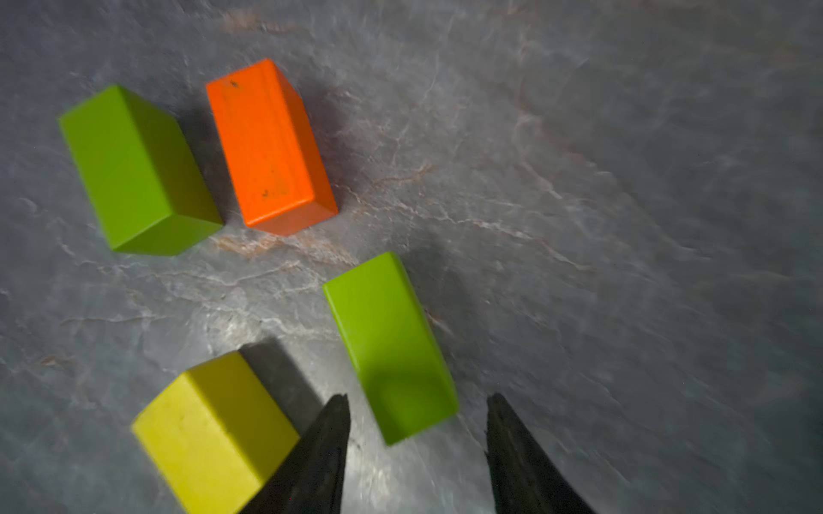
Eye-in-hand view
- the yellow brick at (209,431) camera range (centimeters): 11
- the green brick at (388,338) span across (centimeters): 3
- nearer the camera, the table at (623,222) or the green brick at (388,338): green brick
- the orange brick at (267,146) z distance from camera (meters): 0.11
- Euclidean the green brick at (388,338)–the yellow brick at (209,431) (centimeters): 8
